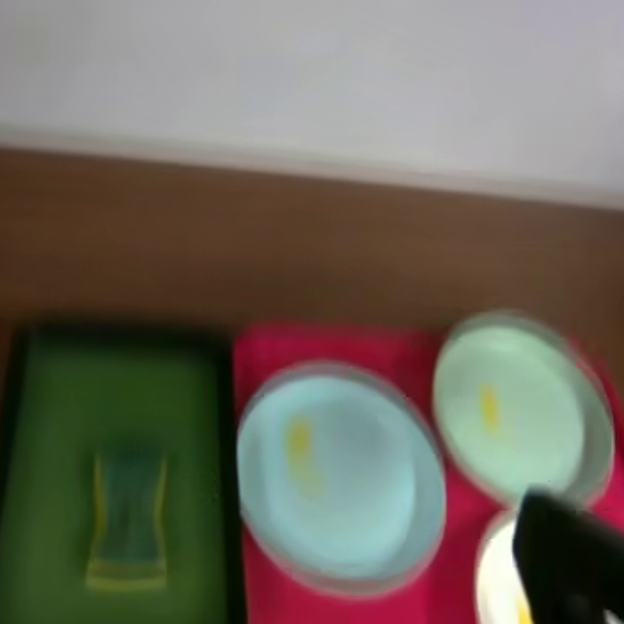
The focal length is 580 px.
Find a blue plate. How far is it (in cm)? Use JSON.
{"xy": [339, 477], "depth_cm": 50.3}
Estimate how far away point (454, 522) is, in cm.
50.1
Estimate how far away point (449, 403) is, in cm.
55.7
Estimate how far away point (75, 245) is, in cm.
59.2
